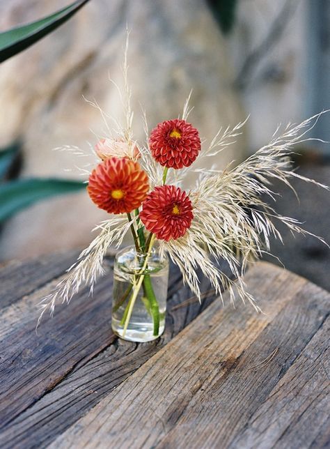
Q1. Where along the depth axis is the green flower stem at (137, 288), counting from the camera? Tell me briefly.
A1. I'd say 0.944 metres.

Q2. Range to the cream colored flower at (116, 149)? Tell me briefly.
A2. Maybe 0.897 metres.

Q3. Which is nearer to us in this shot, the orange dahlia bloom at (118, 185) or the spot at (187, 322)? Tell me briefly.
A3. Going with the orange dahlia bloom at (118, 185).

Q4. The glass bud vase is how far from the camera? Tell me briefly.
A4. 0.965 metres.

